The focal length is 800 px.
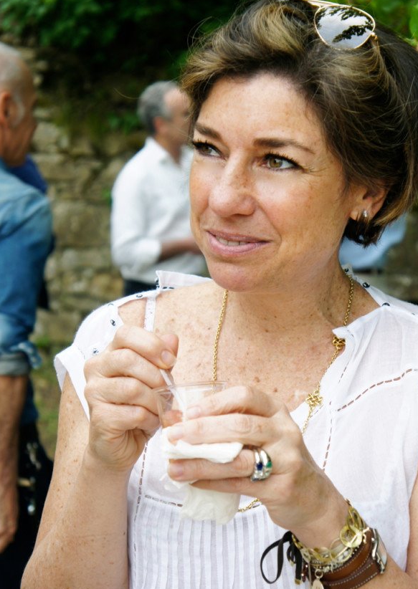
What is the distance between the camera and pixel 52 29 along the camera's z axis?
741cm

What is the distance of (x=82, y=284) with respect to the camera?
25.1 feet

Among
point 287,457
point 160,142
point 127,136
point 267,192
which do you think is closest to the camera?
point 287,457

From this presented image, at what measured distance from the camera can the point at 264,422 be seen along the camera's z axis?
1368mm

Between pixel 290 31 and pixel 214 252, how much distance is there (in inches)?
21.3

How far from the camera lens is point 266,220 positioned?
1.77 m

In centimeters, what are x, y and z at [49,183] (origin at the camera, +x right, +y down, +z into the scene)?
(-151, -105, 757)

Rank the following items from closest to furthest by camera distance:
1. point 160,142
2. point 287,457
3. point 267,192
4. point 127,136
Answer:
1. point 287,457
2. point 267,192
3. point 160,142
4. point 127,136

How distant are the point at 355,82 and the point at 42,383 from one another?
5.50 metres

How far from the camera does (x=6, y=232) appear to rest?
3.05 meters

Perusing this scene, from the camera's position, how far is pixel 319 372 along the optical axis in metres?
1.94

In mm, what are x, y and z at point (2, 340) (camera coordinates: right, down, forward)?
(-765, 171, 2989)

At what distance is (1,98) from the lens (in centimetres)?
329

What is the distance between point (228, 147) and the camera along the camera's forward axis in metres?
1.79

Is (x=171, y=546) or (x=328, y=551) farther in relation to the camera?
(x=171, y=546)

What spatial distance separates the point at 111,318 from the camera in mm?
2058

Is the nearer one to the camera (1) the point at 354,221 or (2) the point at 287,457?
(2) the point at 287,457

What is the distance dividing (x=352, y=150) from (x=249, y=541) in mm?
900

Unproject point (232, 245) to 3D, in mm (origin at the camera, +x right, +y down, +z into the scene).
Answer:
(53, -110, 1792)

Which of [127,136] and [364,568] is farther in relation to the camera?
[127,136]

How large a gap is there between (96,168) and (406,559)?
248 inches

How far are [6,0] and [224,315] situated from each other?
6.17 metres

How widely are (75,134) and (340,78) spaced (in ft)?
20.1
